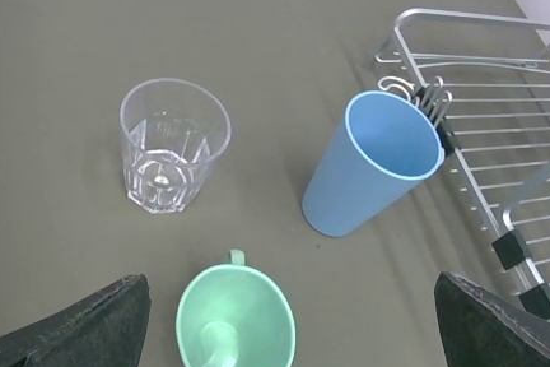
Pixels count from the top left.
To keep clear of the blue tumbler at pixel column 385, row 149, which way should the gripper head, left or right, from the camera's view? left
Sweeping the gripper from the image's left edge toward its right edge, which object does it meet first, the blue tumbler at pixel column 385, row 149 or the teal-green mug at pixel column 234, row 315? the teal-green mug
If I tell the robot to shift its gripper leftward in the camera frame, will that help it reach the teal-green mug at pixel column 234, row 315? yes
